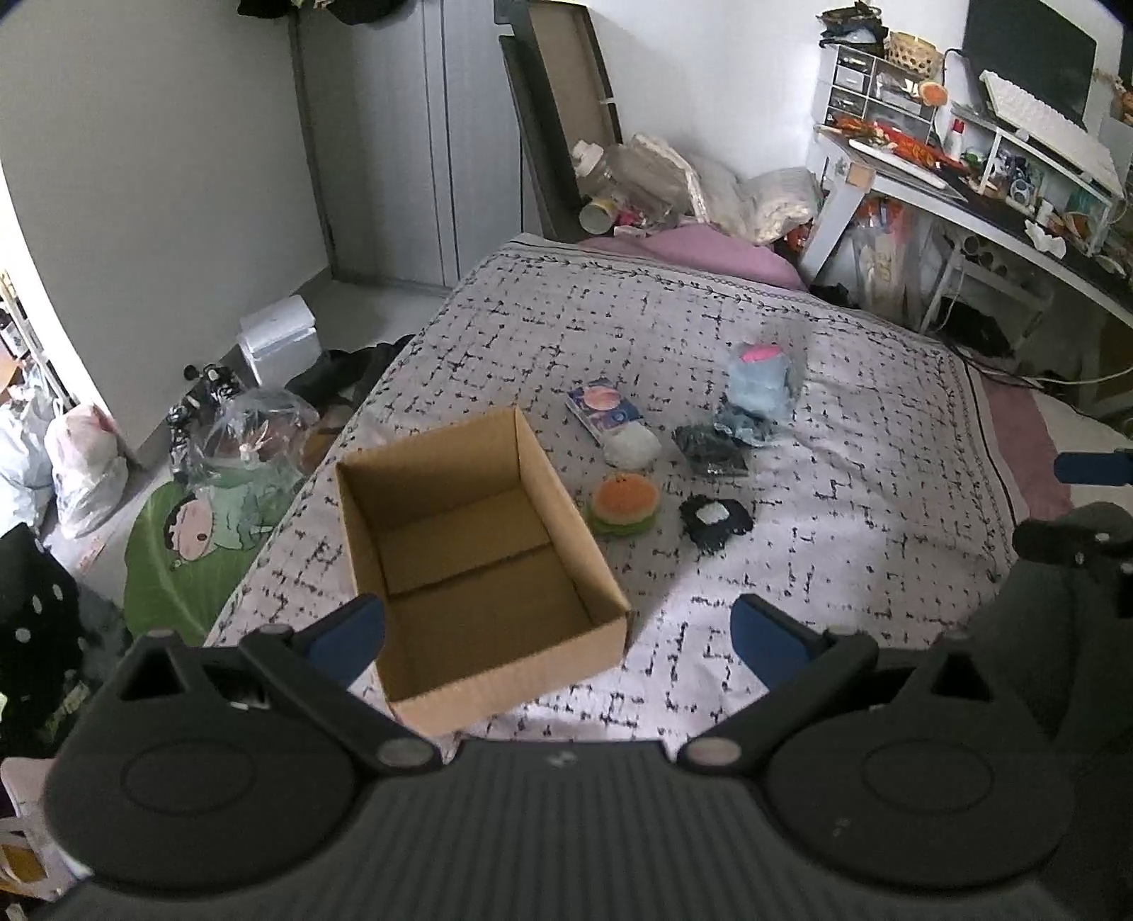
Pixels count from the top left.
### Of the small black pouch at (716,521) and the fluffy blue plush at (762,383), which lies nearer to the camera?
the small black pouch

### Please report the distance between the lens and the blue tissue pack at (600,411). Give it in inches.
approximately 20.6 inches

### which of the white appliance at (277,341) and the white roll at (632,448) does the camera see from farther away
the white appliance

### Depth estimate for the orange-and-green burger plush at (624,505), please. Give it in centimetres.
approximately 43.8 centimetres

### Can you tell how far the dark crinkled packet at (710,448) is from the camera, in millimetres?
approximately 472 millimetres

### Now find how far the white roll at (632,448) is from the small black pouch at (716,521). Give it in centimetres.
approximately 10.8 centimetres

